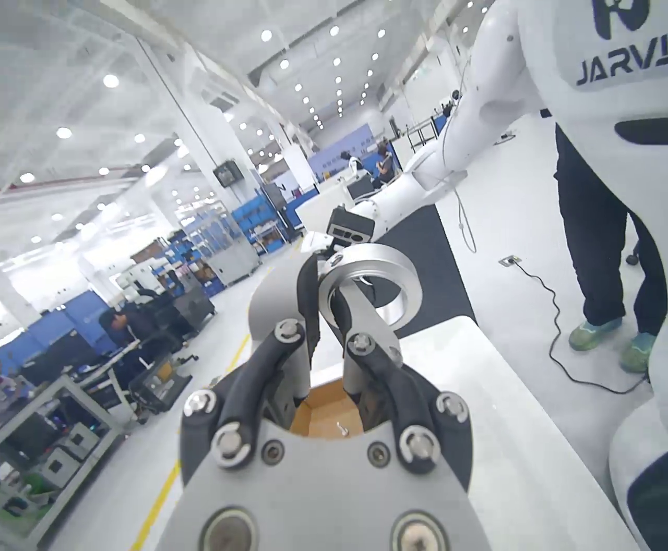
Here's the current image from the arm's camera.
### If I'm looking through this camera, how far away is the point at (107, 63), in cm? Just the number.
383.6

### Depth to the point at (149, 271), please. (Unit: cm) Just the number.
433.8

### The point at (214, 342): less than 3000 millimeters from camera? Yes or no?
no

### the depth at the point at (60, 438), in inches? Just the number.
80.0

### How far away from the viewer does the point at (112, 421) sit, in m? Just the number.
2.421

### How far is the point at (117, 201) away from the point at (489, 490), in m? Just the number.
8.784

